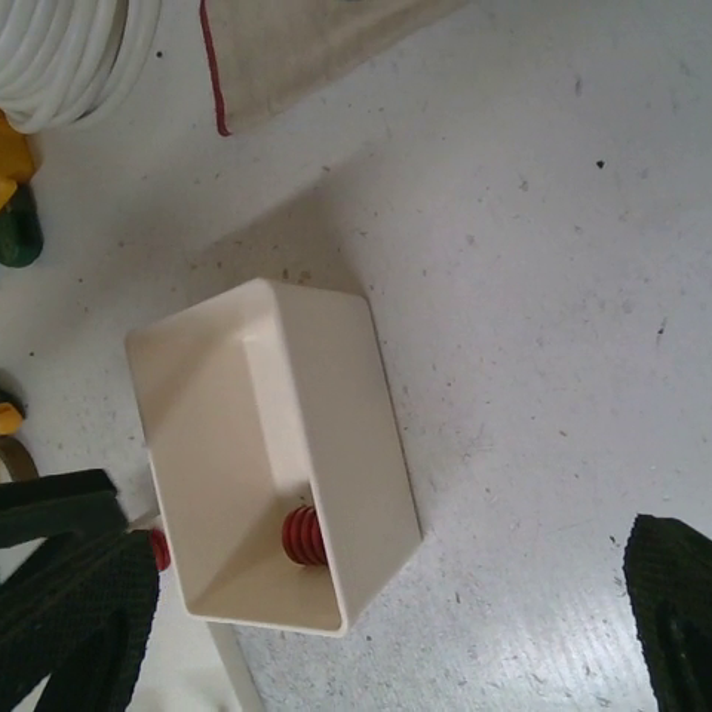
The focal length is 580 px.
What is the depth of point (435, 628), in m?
0.283
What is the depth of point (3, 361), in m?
0.525
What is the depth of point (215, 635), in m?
0.367
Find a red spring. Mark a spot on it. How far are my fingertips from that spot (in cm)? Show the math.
Where the fingertips would meet: pixel (379, 552), depth ≈ 9.6 cm
Red spring: pixel (304, 545), depth ≈ 28.4 cm
Ahead = object depth − fingertip depth = 28.4 − 9.6 = 18.8 cm
Right of the fingertips ≈ -3.5 cm
Down from the fingertips ≈ 6.1 cm
Straight-line distance = √(ahead² + right² + down²) = √(18.8² + (-3.5)² + 6.1²) = 20.1 cm
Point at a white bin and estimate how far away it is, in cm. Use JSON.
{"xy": [261, 389], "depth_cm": 33.2}
